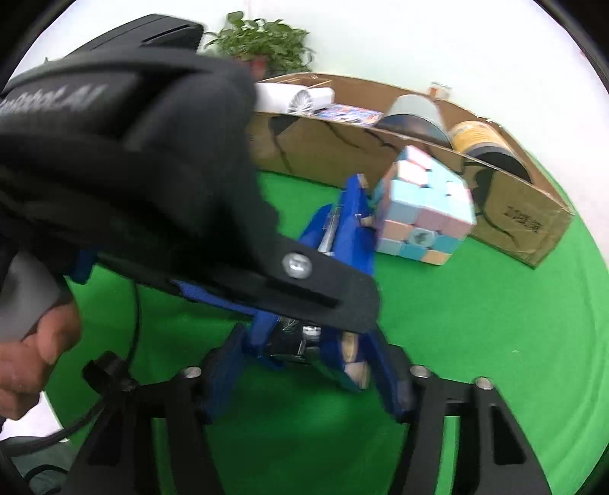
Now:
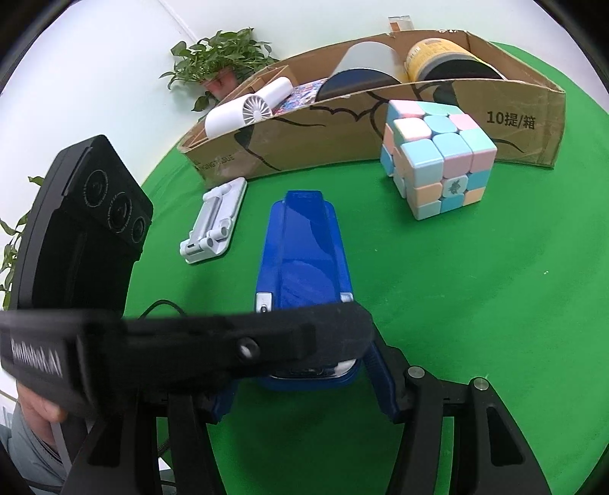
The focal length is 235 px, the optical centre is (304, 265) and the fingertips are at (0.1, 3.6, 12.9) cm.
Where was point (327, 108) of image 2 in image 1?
[380, 138]
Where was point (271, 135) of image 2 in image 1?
[308, 135]
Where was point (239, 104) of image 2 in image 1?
[291, 91]
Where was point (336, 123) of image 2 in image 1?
[377, 154]
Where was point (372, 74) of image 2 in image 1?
[434, 130]
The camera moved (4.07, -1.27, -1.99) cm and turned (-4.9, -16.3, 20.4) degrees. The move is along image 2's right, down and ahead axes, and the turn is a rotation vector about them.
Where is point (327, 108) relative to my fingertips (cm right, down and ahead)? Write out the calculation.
Same point in image 1: (380, 138)
Lens distortion: large, but it has little effect on this depth
Without the rotation = (380, 138) rotated by (4.9, 16.3, -20.4) degrees = (403, 58)
Parallax in x = 403 - 327 = 76 px
Pixels from centre = 403 - 304 = 99 px
Depth = (focal length * move right - pixels from centre * move ahead) / parallax = (235 * 4.07 - 99 * (-1.99)) / 76 = (956.45 - (-197.01)) / 76 = 1153.46 / 76 = 15.2 cm
Right of the camera ~ 1.8 cm
Down from the camera ~ -12.2 cm
Offset = (right, down, depth) - fingertips = (1.8, -12.2, 15.2) - (0.1, 3.6, 12.9) = (1.7, -15.8, 2.3) cm
If I closed now, would that point be between the fingertips? no
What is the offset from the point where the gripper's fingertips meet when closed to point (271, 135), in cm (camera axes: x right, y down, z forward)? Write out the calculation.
Same point in image 1: (308, 135)
Lens distortion: large, but it has little effect on this depth
Without the rotation = (308, 135) rotated by (4.9, 16.3, -20.4) degrees = (324, 100)
Parallax in x = 324 - 271 = 53 px
Pixels from centre = 324 - 304 = 20 px
Depth = (focal length * move right - pixels from centre * move ahead) / parallax = (235 * 4.07 - 20 * (-1.99)) / 53 = (956.45 - (-39.8)) / 53 = 996.25 / 53 = 18.8 cm
Right of the camera ~ -3.0 cm
Down from the camera ~ -11.8 cm
Offset = (right, down, depth) - fingertips = (-3.0, -11.8, 18.8) - (0.1, 3.6, 12.9) = (-3.1, -15.4, 5.9) cm
If I closed now, would that point be between the fingertips? no
